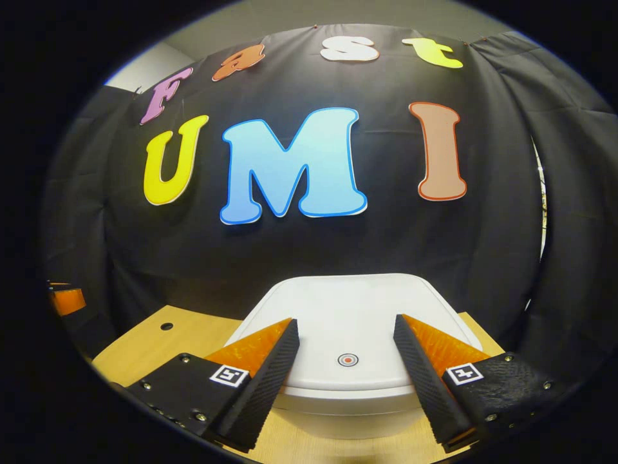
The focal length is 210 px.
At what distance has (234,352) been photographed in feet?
0.298

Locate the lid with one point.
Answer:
(351, 302)

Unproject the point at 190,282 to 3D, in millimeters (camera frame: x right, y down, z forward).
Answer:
(-407, 183, 591)

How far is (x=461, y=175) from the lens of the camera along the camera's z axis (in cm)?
40.9

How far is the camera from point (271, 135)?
453 mm

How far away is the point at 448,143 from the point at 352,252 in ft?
1.356

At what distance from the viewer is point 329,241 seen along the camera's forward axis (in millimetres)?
473

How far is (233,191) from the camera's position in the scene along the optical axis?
0.486m

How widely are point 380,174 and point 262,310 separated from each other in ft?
1.292

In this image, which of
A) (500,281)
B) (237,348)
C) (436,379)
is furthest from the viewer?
(500,281)

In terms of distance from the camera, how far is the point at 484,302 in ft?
1.407

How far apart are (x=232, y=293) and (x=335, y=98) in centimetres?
68.4

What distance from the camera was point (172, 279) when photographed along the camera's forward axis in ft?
1.956

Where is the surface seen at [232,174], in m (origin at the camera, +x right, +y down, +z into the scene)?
(-0.200, -0.163, 0.482)

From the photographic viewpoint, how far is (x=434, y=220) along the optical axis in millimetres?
441

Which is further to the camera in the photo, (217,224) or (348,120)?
(217,224)

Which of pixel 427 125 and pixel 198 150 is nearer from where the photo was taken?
pixel 427 125

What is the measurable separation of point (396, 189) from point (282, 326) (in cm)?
41.7
